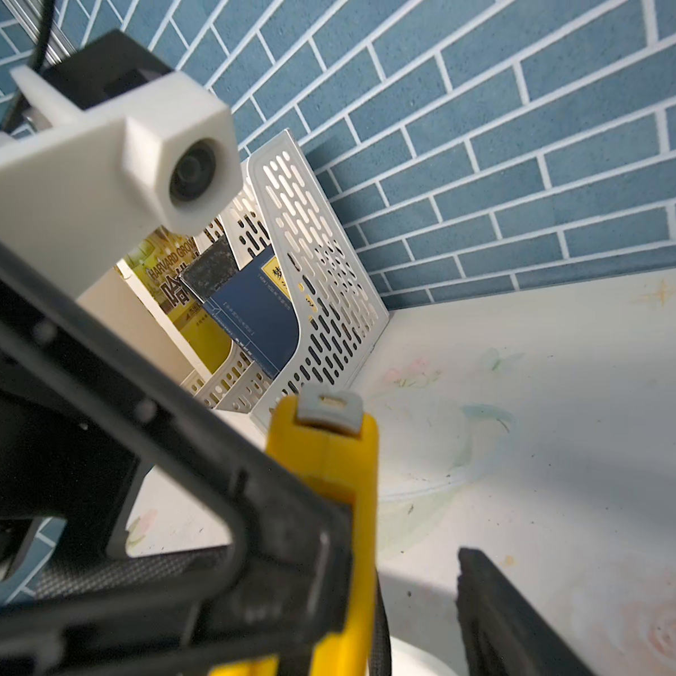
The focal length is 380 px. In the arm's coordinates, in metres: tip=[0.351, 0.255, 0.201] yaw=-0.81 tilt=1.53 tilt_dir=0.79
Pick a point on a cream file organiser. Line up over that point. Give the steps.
Cream file organiser: pixel (324, 281)
Spot straight below the gripper: below the picture
Offset right in the picture ≈ -0.044 m
Offset up in the picture ≈ 0.394 m
Picture right, in the arm's axes = (cos(yaw), sin(yaw)) = (cos(-0.81), sin(-0.81)) = (0.689, -0.724)
Picture up, in the arm's axes = (-sin(yaw), cos(yaw)) = (0.724, 0.689)
Move = offset right × picture right + offset up × picture up = -0.044 × (0.689, -0.724) + 0.394 × (0.724, 0.689) = (0.255, 0.303) m
Target = tip + move = (0.351, 0.255) + (0.255, 0.303) = (0.606, 0.558) m
Length of the move = √(0.255² + 0.303²) = 0.396 m
Lined up before moving (within 0.02 m)? 0.396 ≥ 0.02, so no
